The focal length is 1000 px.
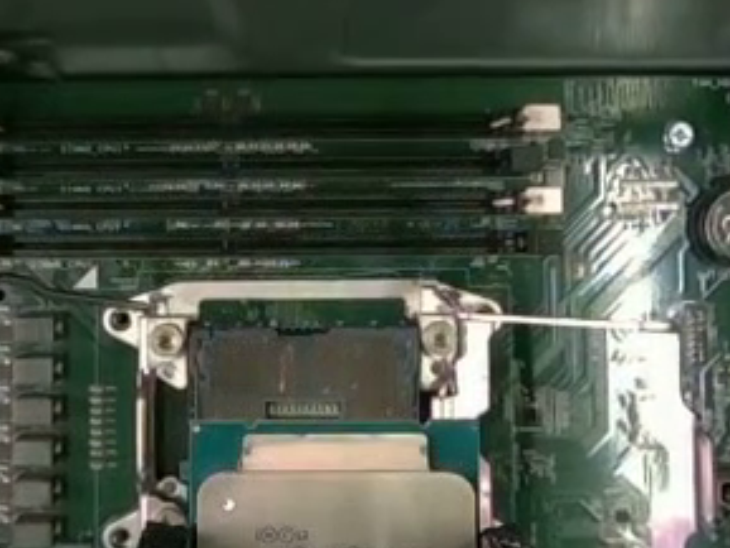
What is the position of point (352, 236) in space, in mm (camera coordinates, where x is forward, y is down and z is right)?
(260, -10, -4)

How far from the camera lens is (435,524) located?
153 mm

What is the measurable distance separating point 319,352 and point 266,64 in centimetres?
7.5

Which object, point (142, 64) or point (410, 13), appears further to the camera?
point (142, 64)

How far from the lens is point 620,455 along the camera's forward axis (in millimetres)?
268

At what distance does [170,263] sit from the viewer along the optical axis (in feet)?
0.847

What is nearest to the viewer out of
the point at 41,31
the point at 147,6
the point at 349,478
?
the point at 349,478

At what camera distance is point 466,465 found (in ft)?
0.517

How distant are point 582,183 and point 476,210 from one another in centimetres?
3.0

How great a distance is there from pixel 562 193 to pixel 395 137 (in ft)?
0.146

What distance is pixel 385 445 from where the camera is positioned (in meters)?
0.156

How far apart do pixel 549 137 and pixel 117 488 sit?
0.142 m

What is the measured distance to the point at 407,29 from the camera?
221 millimetres

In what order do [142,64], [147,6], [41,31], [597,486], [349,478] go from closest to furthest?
1. [349,478]
2. [147,6]
3. [41,31]
4. [142,64]
5. [597,486]

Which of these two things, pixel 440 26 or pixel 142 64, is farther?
pixel 142 64

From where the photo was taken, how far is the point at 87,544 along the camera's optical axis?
0.259m

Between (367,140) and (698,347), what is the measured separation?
0.101 meters

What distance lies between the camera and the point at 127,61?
24.3cm

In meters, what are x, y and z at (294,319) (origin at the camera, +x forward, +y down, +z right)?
(0.260, 0.011, -0.019)

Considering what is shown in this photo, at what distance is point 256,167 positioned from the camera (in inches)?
10.17

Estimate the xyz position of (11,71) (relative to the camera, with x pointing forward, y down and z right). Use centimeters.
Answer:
(24.7, -5.2, -9.1)

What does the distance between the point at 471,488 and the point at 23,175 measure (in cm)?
15.3

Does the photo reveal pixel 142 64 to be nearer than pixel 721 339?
Yes
